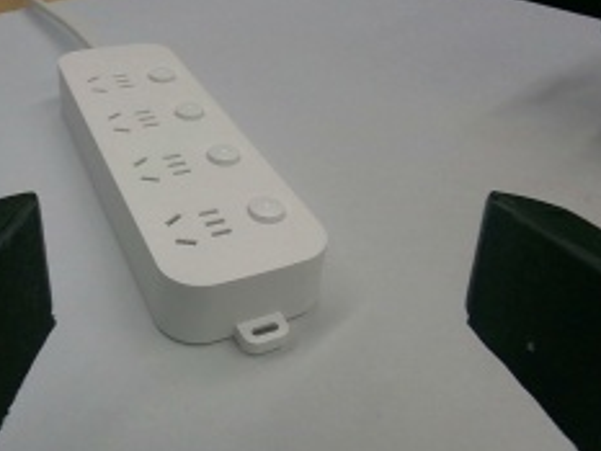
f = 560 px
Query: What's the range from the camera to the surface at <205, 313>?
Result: 19.6 centimeters from the camera.
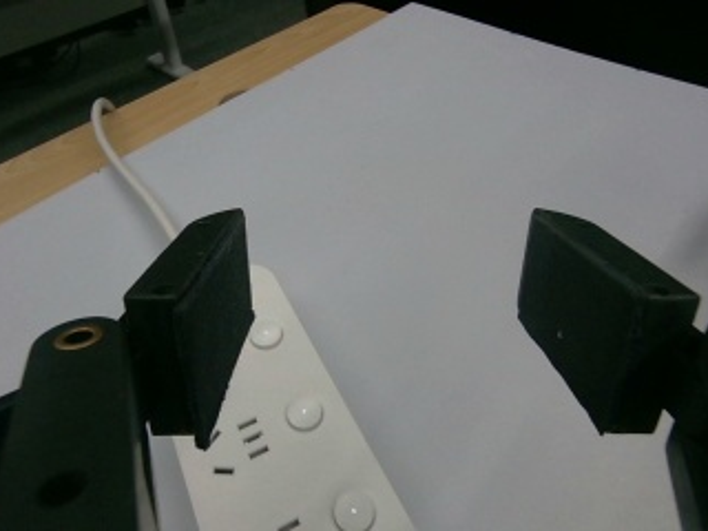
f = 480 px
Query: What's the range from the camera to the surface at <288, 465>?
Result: 18.2 centimeters from the camera.
